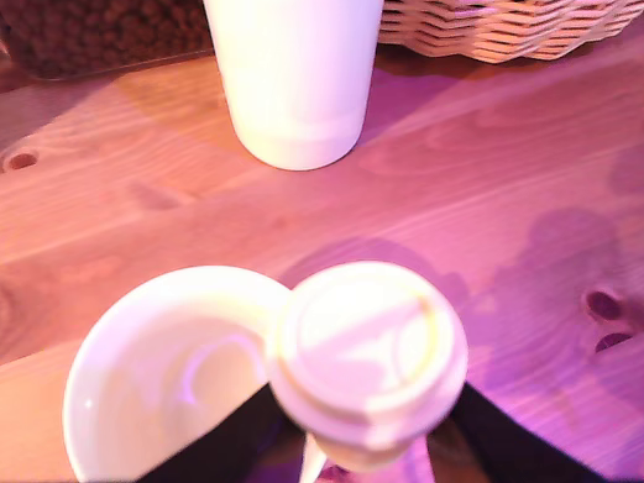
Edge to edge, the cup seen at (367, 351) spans 32 mm.
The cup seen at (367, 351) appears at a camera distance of 91 mm.
